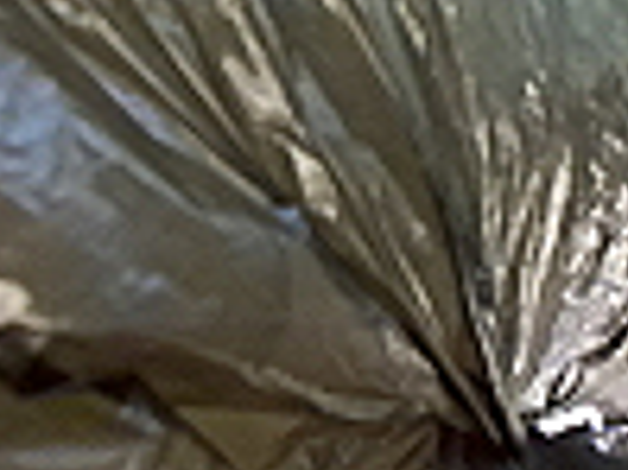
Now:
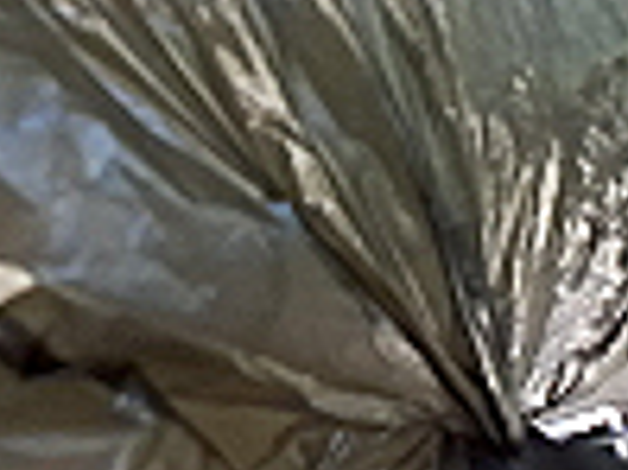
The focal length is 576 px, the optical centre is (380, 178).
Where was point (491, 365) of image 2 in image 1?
[498, 371]
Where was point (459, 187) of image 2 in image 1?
[465, 193]
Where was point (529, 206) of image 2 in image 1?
[536, 213]
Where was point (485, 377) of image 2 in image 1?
[492, 384]
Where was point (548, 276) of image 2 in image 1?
[555, 282]
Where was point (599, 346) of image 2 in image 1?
[602, 352]
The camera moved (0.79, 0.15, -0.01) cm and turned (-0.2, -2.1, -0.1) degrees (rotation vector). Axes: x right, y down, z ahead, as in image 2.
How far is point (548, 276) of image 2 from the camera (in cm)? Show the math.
In image 1: (555, 282)
Lens distortion: small
With the camera's turn undone = (555, 282) rotated by (0.2, 2.1, 0.1) degrees = (578, 281)
Disparity in x = 578 − 548 = 30 px
Pixels from centre = 578 − 380 = 198 px
Depth = (focal length × move right − pixels from centre × move ahead) / disparity = (576 × 0.79 − 198 × (-0.01)) / 30 = (455.04 − (-1.98)) / 30 = 457.02 / 30 = 15.2 cm
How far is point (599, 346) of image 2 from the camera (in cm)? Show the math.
In image 1: (602, 352)
Lens distortion: small
With the camera's turn undone = (602, 352) rotated by (0.2, 2.1, 0.1) degrees = (626, 353)
Disparity in x = 626 − 599 = 27 px
Pixels from centre = 626 − 380 = 246 px
Depth = (focal length × move right − pixels from centre × move ahead) / disparity = (576 × 0.79 − 246 × (-0.01)) / 27 = (455.04 − (-2.46)) / 27 = 457.5 / 27 = 16.9 cm
